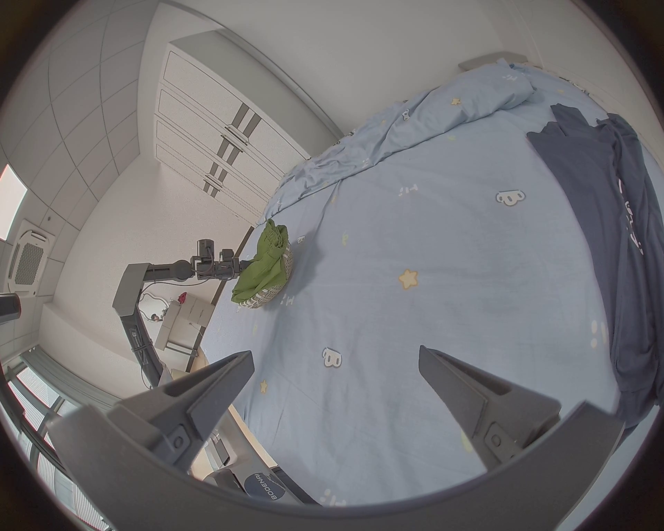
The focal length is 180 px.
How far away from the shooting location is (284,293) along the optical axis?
535 millimetres

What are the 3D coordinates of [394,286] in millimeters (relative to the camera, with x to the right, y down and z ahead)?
(111, 35, 302)

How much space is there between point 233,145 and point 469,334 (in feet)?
6.066

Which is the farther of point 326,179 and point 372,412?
point 326,179

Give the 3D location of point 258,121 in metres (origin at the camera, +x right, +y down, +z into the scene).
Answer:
(-0.521, -1.045, 1.017)

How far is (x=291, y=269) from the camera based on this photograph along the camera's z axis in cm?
54.5

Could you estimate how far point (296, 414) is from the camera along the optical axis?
288mm

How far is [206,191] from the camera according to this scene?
6.320ft

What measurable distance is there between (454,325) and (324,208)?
56.0cm

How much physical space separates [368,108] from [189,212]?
2.637 metres

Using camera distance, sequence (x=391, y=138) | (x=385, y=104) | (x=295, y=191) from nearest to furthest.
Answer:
(x=391, y=138), (x=295, y=191), (x=385, y=104)

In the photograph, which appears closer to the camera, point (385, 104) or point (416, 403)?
point (416, 403)

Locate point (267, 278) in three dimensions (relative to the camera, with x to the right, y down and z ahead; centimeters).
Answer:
(-17.6, 3.2, 48.2)

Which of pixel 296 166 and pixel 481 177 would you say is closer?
pixel 481 177

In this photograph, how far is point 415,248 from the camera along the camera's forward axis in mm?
310

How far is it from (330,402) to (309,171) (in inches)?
37.53

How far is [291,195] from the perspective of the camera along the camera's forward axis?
0.934 metres

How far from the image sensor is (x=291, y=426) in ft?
0.910

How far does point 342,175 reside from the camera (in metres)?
0.674

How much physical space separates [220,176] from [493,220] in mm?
2217

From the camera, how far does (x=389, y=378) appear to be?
8.94 inches

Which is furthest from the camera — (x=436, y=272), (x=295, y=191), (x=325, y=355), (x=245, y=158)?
(x=245, y=158)

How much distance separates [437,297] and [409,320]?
54 mm
